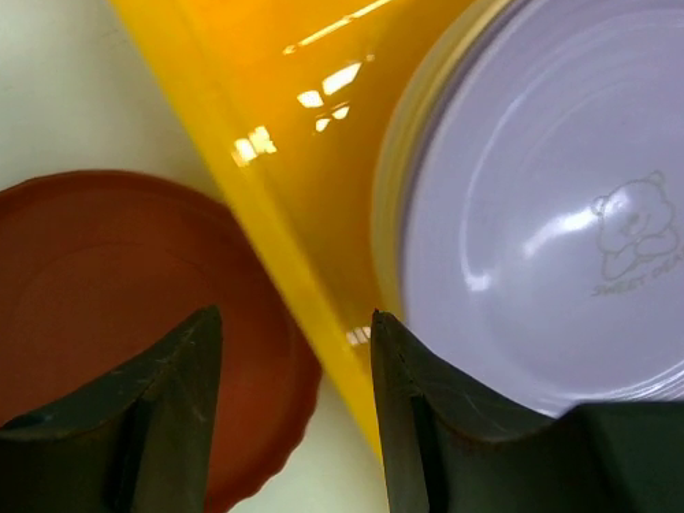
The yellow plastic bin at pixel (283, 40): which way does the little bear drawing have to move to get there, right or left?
left
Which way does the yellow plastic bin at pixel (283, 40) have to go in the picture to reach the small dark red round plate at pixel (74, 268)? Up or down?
down
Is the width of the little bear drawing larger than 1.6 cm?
yes
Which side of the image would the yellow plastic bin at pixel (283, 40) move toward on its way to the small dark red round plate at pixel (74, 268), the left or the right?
left
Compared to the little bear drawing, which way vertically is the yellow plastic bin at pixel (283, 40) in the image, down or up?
up
